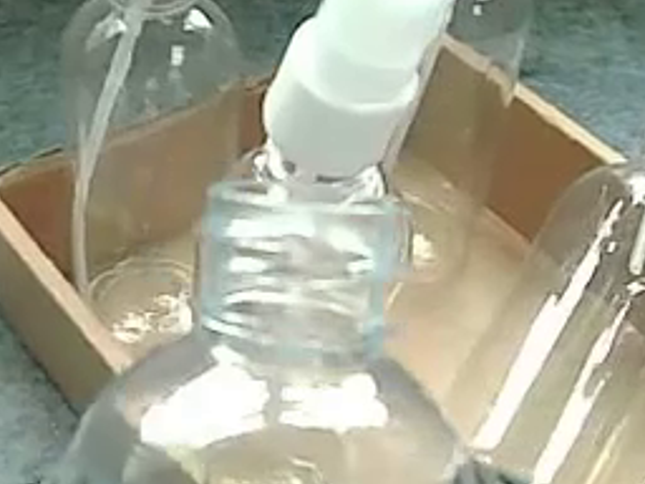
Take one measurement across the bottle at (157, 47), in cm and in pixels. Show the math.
True size ~ 3.9 cm
Opposite edges: (63, 41), (239, 53)
Size in the image = sqrt((239 - 63)**2 + (53 - 41)**2) = 176 px
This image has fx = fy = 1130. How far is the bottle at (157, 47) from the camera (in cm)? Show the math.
Depth = focal length * true size / size in the image = 1130 * 3.9 / 176 = 25.0 cm
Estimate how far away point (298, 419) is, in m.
0.111
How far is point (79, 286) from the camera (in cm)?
30.0
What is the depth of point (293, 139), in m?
0.192
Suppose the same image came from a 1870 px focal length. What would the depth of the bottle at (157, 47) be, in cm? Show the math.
Depth = focal length * true size / size in the image = 1870 * 3.9 / 176 = 41.4 cm
